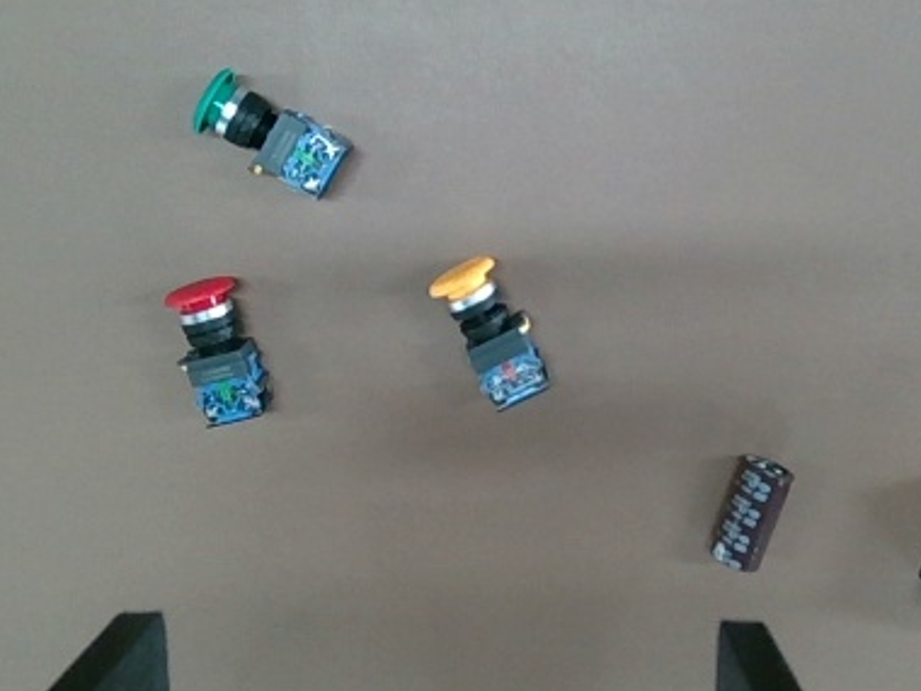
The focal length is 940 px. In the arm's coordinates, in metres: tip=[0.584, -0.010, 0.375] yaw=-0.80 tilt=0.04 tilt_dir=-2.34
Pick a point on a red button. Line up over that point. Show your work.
Red button: at (207, 292)
Where the gripper would land: (485, 309)
Gap right in the image ≈ -0.150 m
Gap up in the image ≈ 0.012 m
Image right, in the arm's axes = (cos(yaw), sin(yaw)) = (cos(-0.80), sin(-0.80)) = (0.697, -0.717)
Image up, in the arm's axes = (-sin(yaw), cos(yaw)) = (0.717, 0.697)
Move = gap right · image right + gap up · image up = -0.150 · (0.697, -0.717) + 0.012 · (0.717, 0.697) = (-0.096, 0.116) m
Target = tip + move = (0.584, -0.010) + (-0.096, 0.116) = (0.488, 0.106) m
Length of the move = √((-0.096)² + 0.116²) = 0.151 m
Already lined up (within 0.02 m)? 0.151 ≥ 0.02, so no
